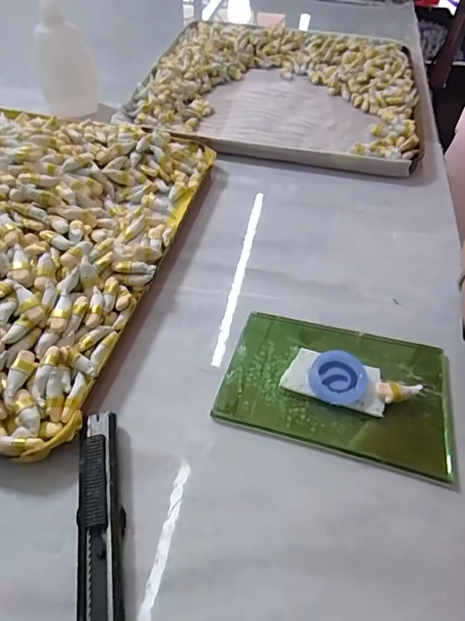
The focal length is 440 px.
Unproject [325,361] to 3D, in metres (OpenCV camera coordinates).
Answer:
(0.045, 0.025, 0.211)

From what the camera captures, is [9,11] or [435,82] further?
[435,82]

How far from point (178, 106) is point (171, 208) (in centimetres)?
12.6

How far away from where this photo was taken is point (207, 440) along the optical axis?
194mm

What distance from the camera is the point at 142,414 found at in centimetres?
20.2

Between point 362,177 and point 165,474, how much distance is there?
0.26 metres

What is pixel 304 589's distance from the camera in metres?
0.16

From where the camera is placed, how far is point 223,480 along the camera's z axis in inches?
7.24

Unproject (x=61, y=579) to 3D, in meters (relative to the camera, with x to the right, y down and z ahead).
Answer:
(-0.062, 0.098, 0.159)

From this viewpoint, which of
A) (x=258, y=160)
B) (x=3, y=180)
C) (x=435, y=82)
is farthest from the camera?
(x=435, y=82)

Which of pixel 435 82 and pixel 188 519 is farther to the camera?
pixel 435 82

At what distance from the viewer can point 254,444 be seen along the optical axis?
19.4 centimetres

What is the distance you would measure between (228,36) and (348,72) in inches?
4.96

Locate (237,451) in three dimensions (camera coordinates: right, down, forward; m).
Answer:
(0.002, 0.062, 0.192)

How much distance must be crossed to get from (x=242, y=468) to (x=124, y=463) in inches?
1.99

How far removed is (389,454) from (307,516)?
0.149ft

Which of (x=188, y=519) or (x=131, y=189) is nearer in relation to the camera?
(x=188, y=519)

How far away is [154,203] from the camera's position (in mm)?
288

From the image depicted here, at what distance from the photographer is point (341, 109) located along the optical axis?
1.281 feet

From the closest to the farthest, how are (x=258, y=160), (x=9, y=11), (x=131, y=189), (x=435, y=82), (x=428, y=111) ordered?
(x=131, y=189), (x=258, y=160), (x=428, y=111), (x=9, y=11), (x=435, y=82)

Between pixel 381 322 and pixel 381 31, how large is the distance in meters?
0.56

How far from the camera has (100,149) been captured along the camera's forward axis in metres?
0.29

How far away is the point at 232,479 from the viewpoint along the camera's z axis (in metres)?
0.18
